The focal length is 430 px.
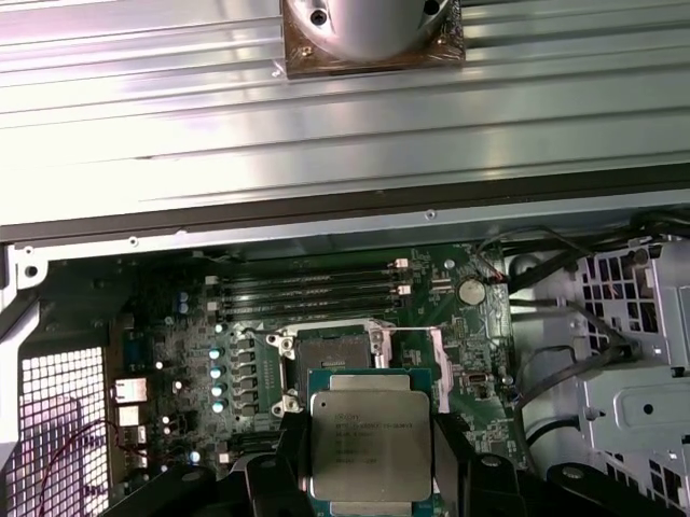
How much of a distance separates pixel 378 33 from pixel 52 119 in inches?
11.88

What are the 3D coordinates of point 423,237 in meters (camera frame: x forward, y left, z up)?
(0.316, -0.058, 0.020)

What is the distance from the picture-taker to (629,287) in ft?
0.94

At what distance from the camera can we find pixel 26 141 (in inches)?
15.05

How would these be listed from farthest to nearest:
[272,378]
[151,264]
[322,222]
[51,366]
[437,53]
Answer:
[437,53], [272,378], [151,264], [51,366], [322,222]

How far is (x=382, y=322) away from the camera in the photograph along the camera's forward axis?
1.102 ft

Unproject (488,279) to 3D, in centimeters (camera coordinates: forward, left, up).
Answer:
(33.7, -11.4, -1.2)

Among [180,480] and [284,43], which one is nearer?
[180,480]

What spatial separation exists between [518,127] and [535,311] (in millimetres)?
161

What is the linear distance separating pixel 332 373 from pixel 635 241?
0.784 feet

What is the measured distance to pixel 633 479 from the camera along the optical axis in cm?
29.8

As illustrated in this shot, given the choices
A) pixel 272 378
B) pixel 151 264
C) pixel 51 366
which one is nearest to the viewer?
pixel 51 366

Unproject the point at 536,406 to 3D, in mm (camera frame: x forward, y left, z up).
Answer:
(342, -155, -115)

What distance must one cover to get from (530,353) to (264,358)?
21.5 centimetres

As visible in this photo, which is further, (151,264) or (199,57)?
(199,57)

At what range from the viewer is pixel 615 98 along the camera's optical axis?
14.62 inches

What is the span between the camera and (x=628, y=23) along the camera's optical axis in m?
0.38

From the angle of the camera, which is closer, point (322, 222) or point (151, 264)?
point (322, 222)

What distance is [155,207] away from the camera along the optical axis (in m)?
0.38

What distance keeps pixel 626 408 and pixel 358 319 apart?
18.4 centimetres

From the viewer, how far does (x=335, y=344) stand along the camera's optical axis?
334 mm

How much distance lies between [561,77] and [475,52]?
0.258 ft

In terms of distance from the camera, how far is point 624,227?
0.31 meters
